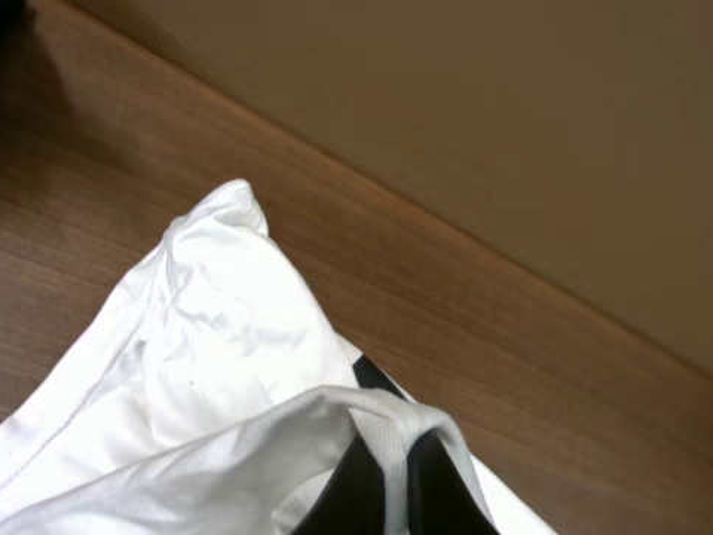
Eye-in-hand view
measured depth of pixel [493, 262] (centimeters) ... 42.0
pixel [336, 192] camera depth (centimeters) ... 37.3
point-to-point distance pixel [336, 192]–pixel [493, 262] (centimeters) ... 15.4
